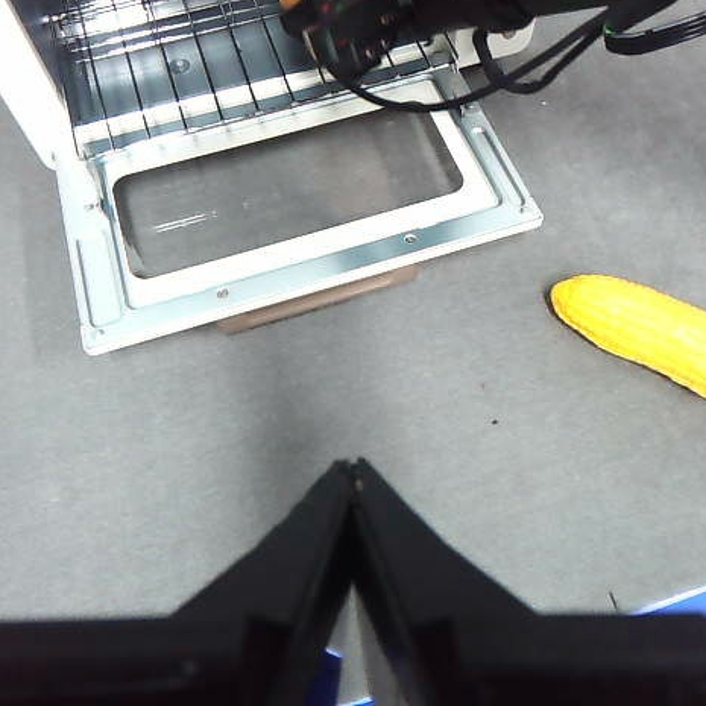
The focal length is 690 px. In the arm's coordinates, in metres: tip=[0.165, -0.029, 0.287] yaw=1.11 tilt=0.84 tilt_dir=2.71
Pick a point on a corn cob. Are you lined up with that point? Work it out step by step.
Corn cob: pixel (667, 340)
Where the gripper would land if lowered straight down: (371, 643)
Gap right in the image ≈ 0.177 m
Gap up in the image ≈ 0.160 m
Image right, in the arm's axes = (cos(yaw), sin(yaw)) = (cos(1.11), sin(1.11)) = (0.445, 0.896)
Image up, in the arm's axes = (-sin(yaw), cos(yaw)) = (-0.896, 0.445)
Move = gap right × image right + gap up × image up = 0.177 × (0.445, 0.896) + 0.160 × (-0.896, 0.445) = (-0.065, 0.230) m
Target = tip + move = (0.165, -0.029) + (-0.065, 0.230) = (0.100, 0.201) m
Length of the move = √((-0.065)² + 0.230²) = 0.239 m
Lined up (within 0.02 m)? 0.239 ≥ 0.02, so no
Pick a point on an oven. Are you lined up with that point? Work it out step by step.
Oven: pixel (5, 53)
Where the gripper would land if lowered straight down: (371, 643)
Gap right in the image ≈ -0.206 m
Gap up in the image ≈ 0.305 m
Image right, in the arm's axes = (cos(yaw), sin(yaw)) = (cos(1.11), sin(1.11)) = (0.445, 0.896)
Image up, in the arm's axes = (-sin(yaw), cos(yaw)) = (-0.896, 0.445)
Move = gap right × image right + gap up × image up = -0.206 × (0.445, 0.896) + 0.305 × (-0.896, 0.445) = (-0.365, -0.049) m
Target = tip + move = (0.165, -0.029) + (-0.365, -0.049) = (-0.200, -0.078) m
Length of the move = √((-0.365)² + (-0.049)²) = 0.368 m
Lined up (within 0.02 m)? 0.368 ≥ 0.02, so no
